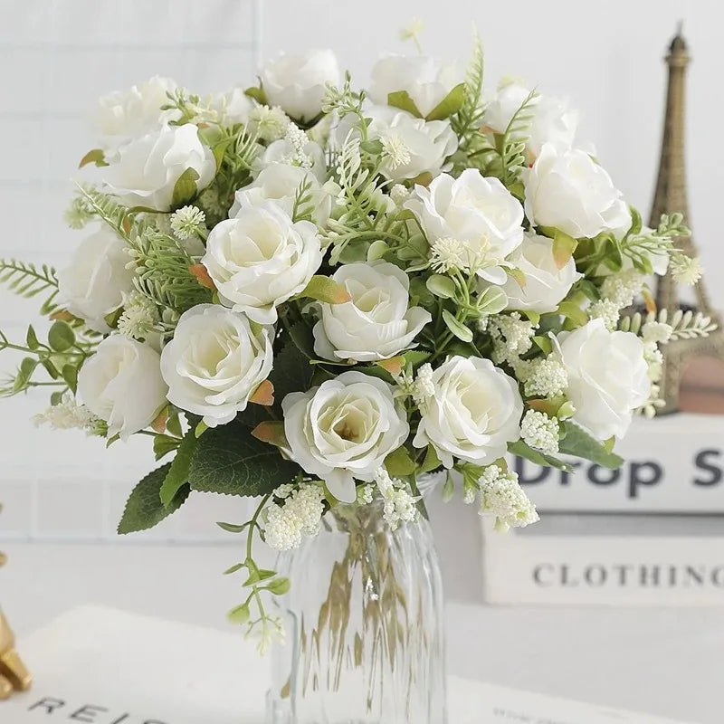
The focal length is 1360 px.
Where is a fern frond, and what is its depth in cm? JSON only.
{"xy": [471, 97], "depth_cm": 74.5}
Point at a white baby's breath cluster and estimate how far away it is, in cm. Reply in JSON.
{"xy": [70, 417], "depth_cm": 74.6}
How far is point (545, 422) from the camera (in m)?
0.69
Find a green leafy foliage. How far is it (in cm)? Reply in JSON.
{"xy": [237, 463], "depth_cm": 71.1}
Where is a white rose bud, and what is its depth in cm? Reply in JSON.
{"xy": [344, 430], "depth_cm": 68.9}
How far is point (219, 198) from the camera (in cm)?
73.0
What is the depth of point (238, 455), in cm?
71.3
